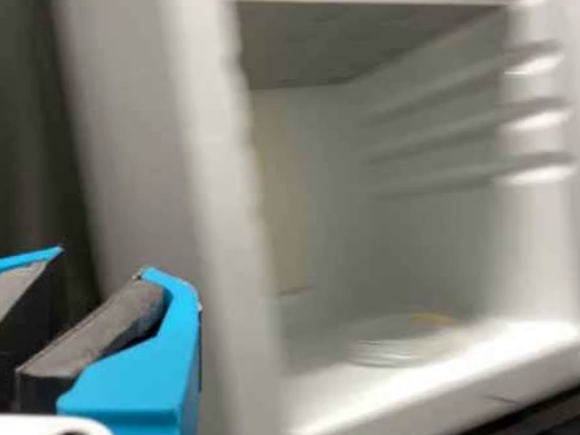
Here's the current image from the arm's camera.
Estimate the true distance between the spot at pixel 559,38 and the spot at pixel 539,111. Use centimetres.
4.7 centimeters
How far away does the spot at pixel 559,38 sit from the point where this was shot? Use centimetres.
37.4 centimeters
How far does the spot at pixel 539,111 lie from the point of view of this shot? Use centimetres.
37.2 centimeters
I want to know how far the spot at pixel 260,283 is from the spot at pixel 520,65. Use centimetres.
21.9 centimeters
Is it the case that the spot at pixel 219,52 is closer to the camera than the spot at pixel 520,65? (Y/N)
Y
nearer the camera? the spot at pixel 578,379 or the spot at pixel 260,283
the spot at pixel 260,283
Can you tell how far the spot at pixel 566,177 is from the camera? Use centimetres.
37.8 centimeters
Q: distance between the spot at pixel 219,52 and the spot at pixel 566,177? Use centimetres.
23.7 centimeters
